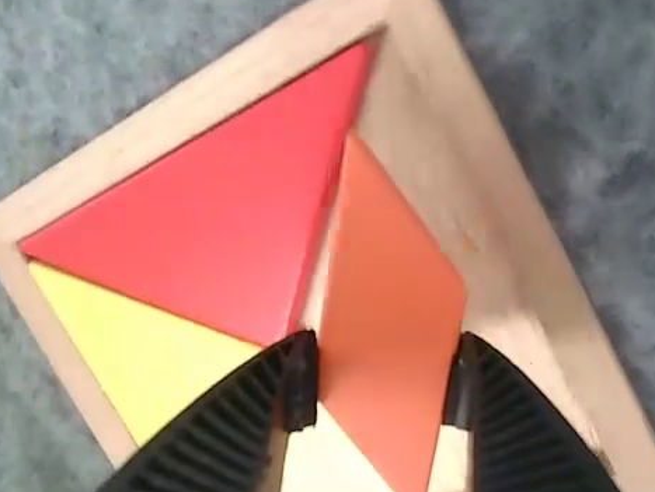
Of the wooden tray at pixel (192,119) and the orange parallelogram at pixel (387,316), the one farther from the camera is the wooden tray.
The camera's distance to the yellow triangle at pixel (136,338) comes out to 0.153m.
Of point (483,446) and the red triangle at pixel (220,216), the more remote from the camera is the red triangle at pixel (220,216).
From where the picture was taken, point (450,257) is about 0.132m away.
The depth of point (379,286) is 0.112m.
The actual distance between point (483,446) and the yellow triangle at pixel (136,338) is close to 0.092m.
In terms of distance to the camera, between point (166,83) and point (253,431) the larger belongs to point (166,83).
